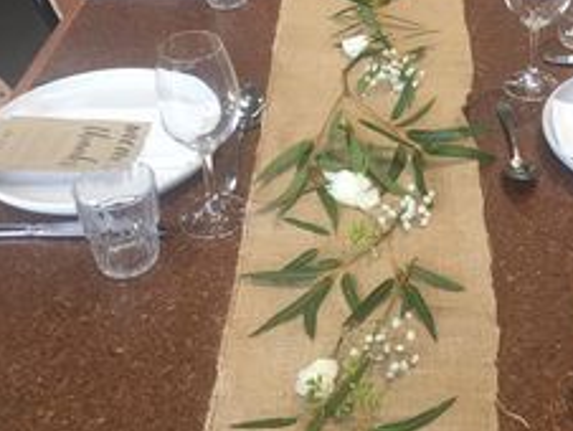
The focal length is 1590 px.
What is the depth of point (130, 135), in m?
1.679
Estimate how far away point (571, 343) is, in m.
1.443
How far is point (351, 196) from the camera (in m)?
1.581
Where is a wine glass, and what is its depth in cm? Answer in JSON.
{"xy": [201, 120], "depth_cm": 159.4}
